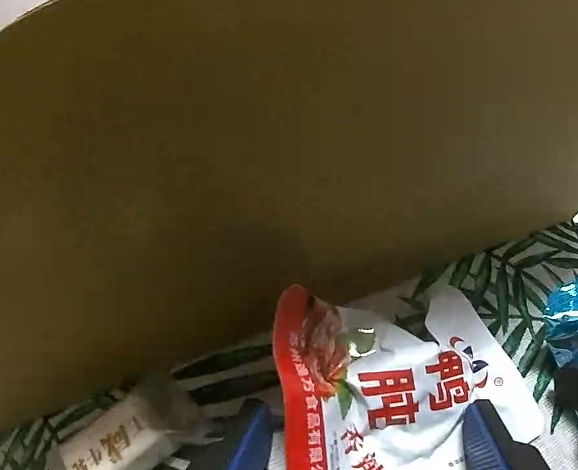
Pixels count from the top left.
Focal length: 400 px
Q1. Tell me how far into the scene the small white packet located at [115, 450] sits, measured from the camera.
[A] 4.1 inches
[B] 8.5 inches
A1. [A] 4.1 inches

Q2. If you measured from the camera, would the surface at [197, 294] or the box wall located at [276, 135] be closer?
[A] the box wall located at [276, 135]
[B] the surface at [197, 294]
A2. [A] the box wall located at [276, 135]

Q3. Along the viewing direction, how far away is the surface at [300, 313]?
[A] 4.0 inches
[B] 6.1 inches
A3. [A] 4.0 inches

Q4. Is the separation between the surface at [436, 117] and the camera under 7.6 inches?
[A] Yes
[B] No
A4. [A] Yes

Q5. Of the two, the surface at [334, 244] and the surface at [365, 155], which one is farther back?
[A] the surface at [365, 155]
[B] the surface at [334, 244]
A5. [B] the surface at [334, 244]

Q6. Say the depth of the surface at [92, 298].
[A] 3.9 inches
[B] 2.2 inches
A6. [A] 3.9 inches

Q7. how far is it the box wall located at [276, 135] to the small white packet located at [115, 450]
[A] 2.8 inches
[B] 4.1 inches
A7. [B] 4.1 inches

